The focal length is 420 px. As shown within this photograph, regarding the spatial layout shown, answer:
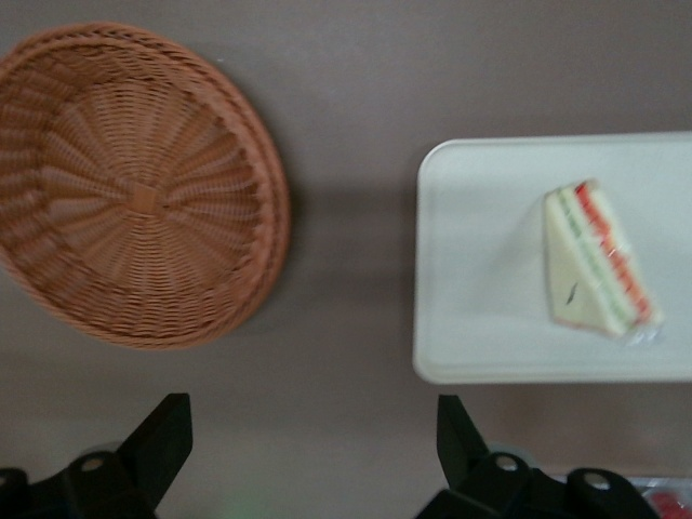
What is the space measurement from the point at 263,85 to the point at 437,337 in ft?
1.029

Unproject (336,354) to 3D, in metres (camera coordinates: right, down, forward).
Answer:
(-0.014, 0.102, 0.480)

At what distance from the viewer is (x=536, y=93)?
377 mm

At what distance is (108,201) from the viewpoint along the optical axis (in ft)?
1.365

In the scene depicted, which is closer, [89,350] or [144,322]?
[144,322]

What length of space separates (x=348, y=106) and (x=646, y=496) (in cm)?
58.9

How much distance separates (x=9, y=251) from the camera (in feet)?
1.301

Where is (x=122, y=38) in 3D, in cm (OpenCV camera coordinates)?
(-17.6, -17.6, 32.3)

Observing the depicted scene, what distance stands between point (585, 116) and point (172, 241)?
415mm

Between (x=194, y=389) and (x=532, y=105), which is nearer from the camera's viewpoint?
(x=532, y=105)

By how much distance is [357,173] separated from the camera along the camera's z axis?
40.8 centimetres

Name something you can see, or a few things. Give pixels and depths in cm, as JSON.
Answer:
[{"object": "cream tray", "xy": [476, 271], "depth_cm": 43.8}, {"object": "reddish-brown wicker basket", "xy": [131, 184], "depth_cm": 40.9}, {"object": "sandwich", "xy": [597, 261], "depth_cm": 36.9}]

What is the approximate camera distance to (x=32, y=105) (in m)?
0.369

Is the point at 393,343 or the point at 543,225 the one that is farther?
the point at 393,343

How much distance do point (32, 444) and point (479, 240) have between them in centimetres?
61.6

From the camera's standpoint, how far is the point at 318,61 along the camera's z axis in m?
0.375

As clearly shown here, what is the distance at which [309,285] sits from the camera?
0.451 m

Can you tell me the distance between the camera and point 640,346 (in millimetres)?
461
